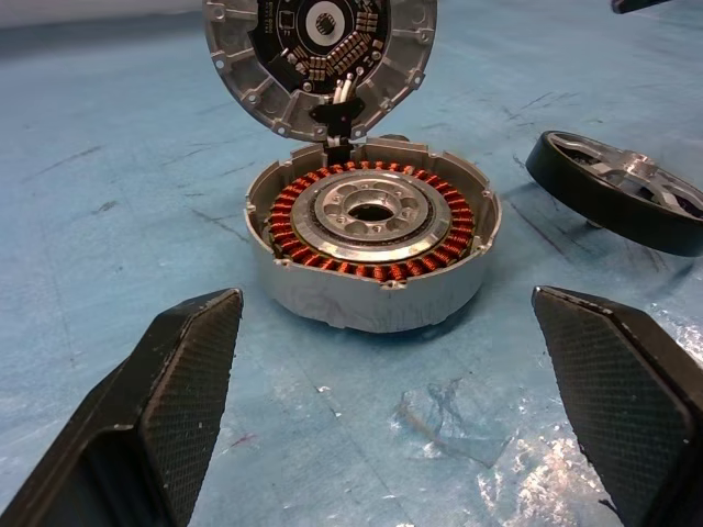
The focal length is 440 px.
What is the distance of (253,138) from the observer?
27.2 centimetres

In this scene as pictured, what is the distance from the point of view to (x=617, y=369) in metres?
0.072

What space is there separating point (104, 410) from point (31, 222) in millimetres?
199

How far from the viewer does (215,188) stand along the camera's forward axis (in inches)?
9.03

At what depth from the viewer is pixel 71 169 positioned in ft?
0.811

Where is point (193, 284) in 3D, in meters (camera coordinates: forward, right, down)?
(0.177, -0.064, 0.008)

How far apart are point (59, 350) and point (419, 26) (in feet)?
0.611

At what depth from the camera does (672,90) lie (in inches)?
12.95

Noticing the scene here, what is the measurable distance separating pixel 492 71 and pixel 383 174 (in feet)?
0.819

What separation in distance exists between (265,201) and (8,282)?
11.5 centimetres

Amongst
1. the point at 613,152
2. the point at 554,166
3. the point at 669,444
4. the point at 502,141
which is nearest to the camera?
the point at 669,444

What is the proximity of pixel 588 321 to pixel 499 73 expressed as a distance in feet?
1.128

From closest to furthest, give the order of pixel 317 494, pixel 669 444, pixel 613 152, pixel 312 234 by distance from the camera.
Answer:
pixel 669 444 → pixel 317 494 → pixel 312 234 → pixel 613 152

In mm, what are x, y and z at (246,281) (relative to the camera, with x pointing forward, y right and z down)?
(178, -42, 6)

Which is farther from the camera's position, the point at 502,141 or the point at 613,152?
the point at 502,141

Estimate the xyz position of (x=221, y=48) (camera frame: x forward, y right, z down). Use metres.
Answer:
(0.171, -0.051, -0.087)

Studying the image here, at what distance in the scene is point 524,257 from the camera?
191mm

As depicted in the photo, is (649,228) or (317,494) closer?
(317,494)

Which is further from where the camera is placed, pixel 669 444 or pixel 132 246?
pixel 132 246

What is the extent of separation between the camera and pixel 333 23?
6.88 inches

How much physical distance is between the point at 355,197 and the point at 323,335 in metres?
0.056

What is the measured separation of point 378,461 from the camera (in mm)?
127

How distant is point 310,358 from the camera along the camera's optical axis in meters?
0.153
